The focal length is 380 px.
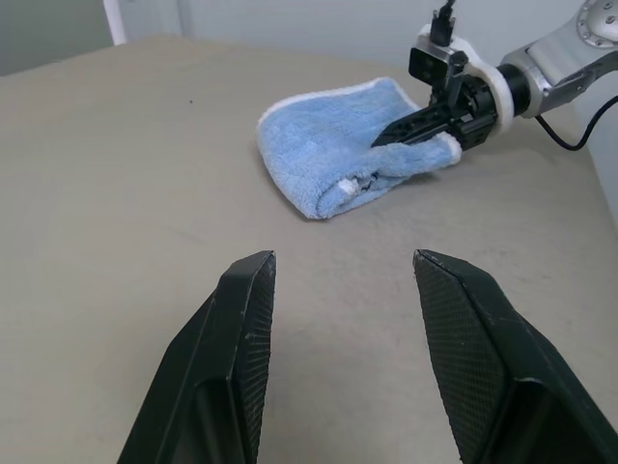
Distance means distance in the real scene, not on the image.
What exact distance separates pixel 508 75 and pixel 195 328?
1.076 ft

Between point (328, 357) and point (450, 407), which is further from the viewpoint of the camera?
point (328, 357)

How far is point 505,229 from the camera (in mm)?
279

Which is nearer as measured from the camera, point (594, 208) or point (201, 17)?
point (594, 208)

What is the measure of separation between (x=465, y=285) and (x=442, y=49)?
28.8cm

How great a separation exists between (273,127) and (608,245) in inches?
10.56

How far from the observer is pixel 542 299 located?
22.8 centimetres

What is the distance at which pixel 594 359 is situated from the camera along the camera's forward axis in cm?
19.8

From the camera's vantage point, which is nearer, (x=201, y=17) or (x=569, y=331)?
(x=569, y=331)

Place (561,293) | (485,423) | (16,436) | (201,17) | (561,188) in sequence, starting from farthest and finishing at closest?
(201,17)
(561,188)
(561,293)
(16,436)
(485,423)

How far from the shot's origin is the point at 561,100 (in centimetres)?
31.1

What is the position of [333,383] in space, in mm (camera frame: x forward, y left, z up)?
(180, -12, -71)

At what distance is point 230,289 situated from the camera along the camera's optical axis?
76mm

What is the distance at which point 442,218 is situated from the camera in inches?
11.24

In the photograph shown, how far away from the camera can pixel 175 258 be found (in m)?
0.25

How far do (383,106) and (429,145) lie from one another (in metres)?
0.08

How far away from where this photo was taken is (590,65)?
29.0cm

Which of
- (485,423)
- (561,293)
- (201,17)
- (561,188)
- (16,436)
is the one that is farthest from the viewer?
(201,17)

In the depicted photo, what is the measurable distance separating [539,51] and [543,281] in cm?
19.0

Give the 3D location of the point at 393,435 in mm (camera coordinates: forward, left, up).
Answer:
(161, -36, -87)

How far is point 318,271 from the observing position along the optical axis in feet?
0.79

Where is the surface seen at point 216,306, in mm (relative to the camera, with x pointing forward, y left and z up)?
(72, 18, -14)

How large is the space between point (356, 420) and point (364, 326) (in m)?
0.05
